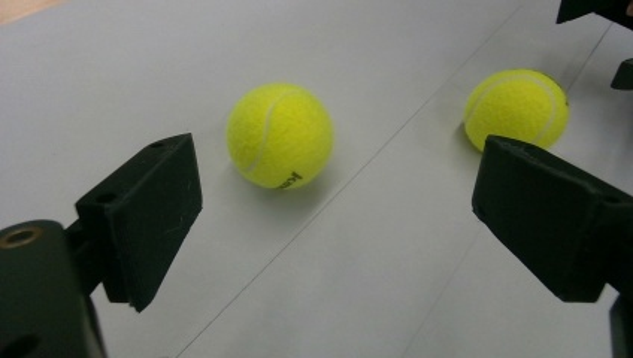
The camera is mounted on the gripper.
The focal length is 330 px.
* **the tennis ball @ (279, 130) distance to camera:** 175 mm.
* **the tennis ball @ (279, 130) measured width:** 61 mm.
